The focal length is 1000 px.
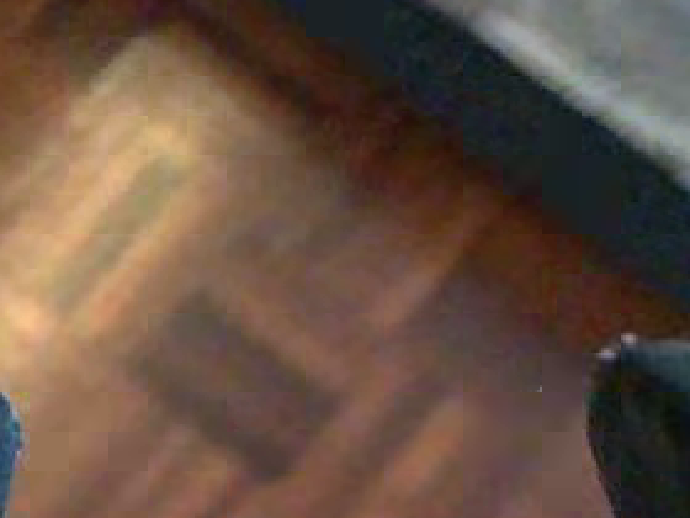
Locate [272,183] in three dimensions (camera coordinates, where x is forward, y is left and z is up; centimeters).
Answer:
(63.9, 4.8, 4.6)

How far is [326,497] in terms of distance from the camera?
625 millimetres

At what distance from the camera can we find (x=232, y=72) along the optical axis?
2.099ft

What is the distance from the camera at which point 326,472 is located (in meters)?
0.626

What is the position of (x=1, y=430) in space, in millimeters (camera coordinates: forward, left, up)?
(95, 34, -17)

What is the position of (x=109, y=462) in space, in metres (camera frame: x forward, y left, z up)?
(0.622, 0.151, -0.130)

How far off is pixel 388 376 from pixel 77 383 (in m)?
0.197

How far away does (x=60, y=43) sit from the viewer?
641mm

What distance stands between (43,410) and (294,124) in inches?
9.48

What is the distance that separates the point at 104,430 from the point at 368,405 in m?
0.168

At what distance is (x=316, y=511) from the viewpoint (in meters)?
0.625

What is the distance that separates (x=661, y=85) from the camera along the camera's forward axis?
426 mm

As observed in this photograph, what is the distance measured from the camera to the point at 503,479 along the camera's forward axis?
0.629m

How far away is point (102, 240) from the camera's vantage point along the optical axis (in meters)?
0.633

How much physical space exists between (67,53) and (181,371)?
214 mm

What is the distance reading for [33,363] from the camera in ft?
2.059

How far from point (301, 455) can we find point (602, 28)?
1.075ft

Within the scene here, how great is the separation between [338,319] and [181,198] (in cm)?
12.6
